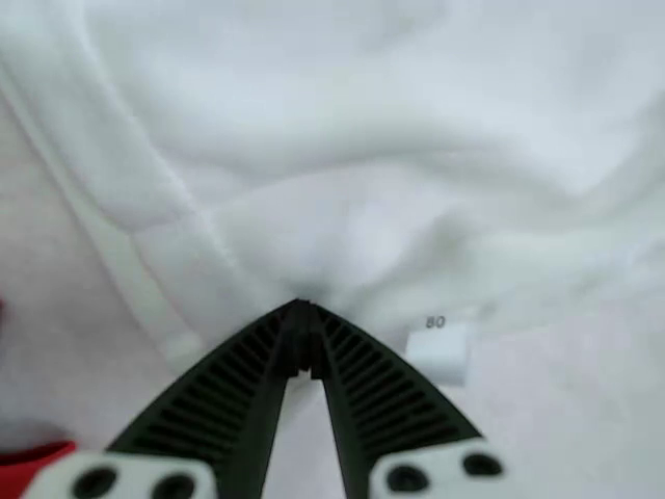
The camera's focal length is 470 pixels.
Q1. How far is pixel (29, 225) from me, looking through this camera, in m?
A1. 0.114 m

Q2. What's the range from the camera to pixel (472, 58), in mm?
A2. 101 mm

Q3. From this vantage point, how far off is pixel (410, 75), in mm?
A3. 102 mm

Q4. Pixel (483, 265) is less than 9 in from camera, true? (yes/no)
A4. Yes

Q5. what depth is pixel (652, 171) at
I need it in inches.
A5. 4.2 in

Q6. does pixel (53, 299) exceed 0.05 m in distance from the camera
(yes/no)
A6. Yes

